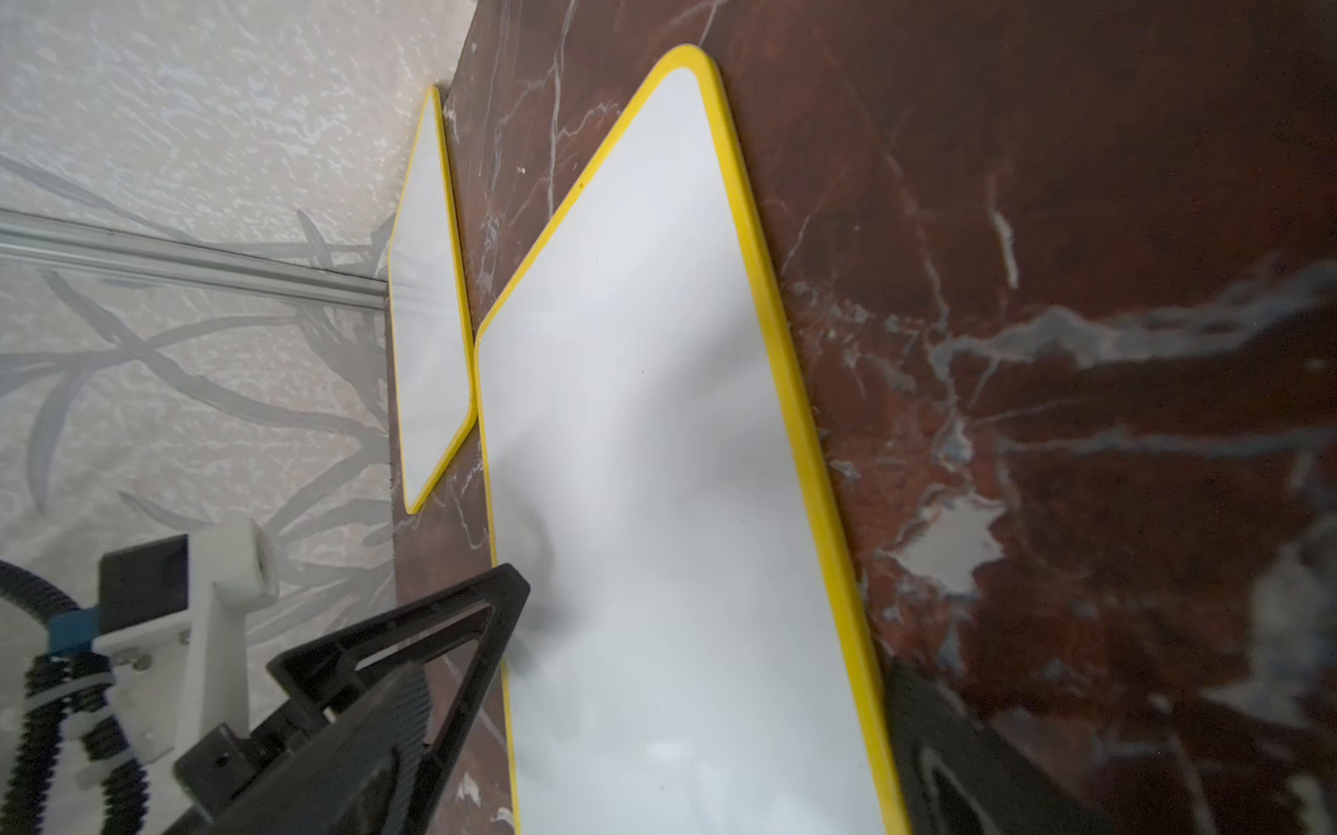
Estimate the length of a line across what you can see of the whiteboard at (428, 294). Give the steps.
Physical size ≈ 29.7 cm
Edge pixels: (417, 133), (441, 473)
Apparent size = √((441 − 417)² + (473 − 133)²) = 341 px
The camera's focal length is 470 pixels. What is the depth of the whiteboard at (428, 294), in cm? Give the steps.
Distance = focal length × physical size ÷ apparent size = 470 × 29.7 ÷ 341 = 40.9 cm
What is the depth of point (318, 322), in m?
0.59
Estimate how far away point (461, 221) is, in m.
0.34
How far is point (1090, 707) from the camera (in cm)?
7.4
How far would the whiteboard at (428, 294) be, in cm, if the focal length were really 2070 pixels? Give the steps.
Distance = focal length × physical size ÷ apparent size = 2070 × 29.7 ÷ 341 = 180.3 cm
